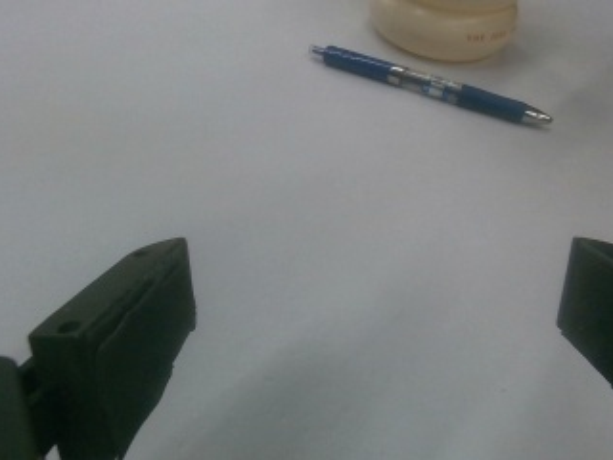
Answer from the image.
[request] From this vantage point, how far off is the point at (384, 420) (inches)?
[reply] 5 in
[request] Distance of the point at (435, 207) from the lens (inches)?
[reply] 7 in
[request] Between the point at (435, 207) and the point at (464, 87), how far is it (inches)?
[reply] 4 in
[request] Give me the range from the camera to the pen at (430, 87). Report lengths in inches.
[reply] 9 in
[request] The point at (248, 246) vs the point at (102, 108), which is nearer the lens?
[reply] The point at (248, 246)
[request] Can you tell how far the point at (491, 225) is from the camera (inches)?
[reply] 7 in
[request] Camera-to-point at (322, 186) range (inches)?
[reply] 8 in
[request] The pen at (430, 87) and the point at (322, 186): distance (inches)?
[reply] 4 in
